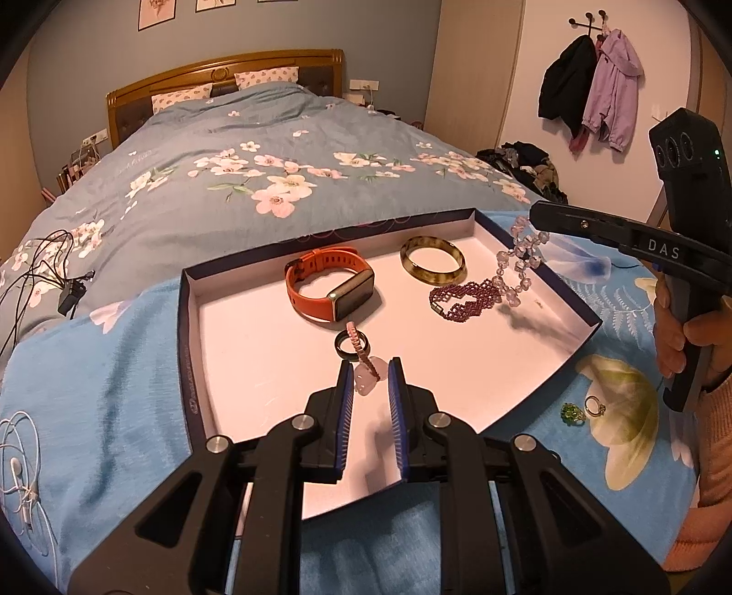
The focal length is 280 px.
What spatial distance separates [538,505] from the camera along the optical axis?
0.135 feet

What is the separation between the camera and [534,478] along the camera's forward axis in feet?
0.165

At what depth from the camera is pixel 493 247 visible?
0.932 ft

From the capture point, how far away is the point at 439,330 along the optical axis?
0.668ft

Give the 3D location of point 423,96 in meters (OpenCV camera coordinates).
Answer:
(0.494, -1.814, 2.070)

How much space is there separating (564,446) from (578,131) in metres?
1.655

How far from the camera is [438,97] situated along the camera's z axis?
196.5 centimetres

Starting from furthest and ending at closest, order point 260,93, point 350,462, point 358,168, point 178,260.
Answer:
1. point 260,93
2. point 358,168
3. point 178,260
4. point 350,462

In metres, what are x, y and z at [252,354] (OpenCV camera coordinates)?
(-0.077, 0.039, 0.174)

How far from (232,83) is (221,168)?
1.539 metres

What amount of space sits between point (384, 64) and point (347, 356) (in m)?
2.478

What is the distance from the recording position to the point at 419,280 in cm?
24.0

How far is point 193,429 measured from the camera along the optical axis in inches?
4.21

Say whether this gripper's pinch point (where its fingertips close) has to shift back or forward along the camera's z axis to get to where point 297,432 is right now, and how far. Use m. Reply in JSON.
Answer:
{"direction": "back", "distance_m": 0.058}

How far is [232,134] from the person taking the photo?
771mm

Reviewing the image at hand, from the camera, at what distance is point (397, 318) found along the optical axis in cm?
20.8

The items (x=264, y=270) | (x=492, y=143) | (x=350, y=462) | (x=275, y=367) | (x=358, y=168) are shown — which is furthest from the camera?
(x=492, y=143)

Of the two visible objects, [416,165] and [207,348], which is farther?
[416,165]

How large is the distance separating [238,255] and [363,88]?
2327mm

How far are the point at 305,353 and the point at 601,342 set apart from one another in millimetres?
273

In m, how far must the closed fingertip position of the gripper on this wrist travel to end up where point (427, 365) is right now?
0.066

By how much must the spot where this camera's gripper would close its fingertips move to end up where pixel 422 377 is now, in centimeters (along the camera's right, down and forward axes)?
(3.4, 1.8, 4.4)

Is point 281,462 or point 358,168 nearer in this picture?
point 281,462

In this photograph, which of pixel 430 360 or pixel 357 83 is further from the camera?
pixel 357 83

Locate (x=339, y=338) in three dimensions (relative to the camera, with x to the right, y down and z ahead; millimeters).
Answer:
(-20, 29, 188)

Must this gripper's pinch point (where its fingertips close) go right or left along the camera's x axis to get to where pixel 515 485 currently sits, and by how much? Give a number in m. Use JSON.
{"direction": "right", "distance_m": 0.039}

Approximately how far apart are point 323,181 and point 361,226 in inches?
12.89
